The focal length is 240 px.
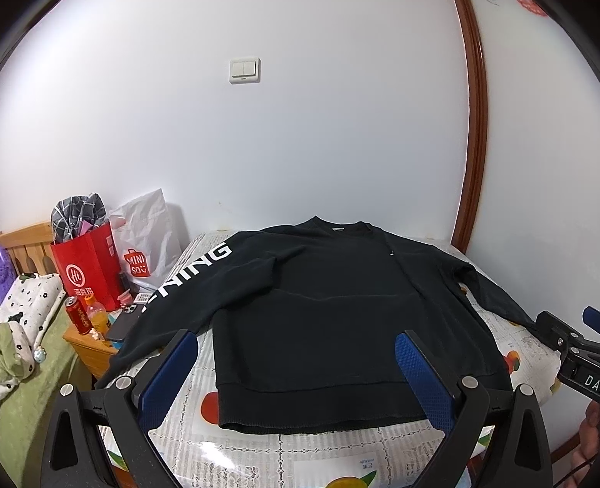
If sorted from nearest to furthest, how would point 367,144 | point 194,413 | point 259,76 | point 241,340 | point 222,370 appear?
point 194,413, point 222,370, point 241,340, point 259,76, point 367,144

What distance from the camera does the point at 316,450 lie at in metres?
0.19

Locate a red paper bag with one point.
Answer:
(89, 266)

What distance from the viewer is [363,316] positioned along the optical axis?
405 mm

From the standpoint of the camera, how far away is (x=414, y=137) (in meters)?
0.64

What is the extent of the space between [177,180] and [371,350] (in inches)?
28.04

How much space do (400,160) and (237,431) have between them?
0.78 m

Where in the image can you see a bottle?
(89, 312)

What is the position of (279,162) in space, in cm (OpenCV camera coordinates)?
(-5.8, -24.0, 67.1)

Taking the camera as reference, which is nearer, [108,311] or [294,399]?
[294,399]

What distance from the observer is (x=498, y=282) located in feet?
1.93

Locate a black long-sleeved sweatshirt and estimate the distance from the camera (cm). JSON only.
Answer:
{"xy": [331, 316], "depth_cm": 40.3}

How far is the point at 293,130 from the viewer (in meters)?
0.63

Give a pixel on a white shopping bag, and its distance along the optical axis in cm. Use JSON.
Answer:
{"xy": [147, 239], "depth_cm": 61.3}

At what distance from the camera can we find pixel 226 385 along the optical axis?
0.25 m

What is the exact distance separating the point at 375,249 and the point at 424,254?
0.15 m

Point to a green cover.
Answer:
[27,382]

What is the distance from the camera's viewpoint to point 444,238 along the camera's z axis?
31.32 inches

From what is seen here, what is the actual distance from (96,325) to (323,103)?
2.863ft

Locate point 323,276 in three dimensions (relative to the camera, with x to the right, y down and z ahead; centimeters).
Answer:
(5.1, 7.2, 51.8)

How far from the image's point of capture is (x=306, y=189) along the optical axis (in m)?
0.71
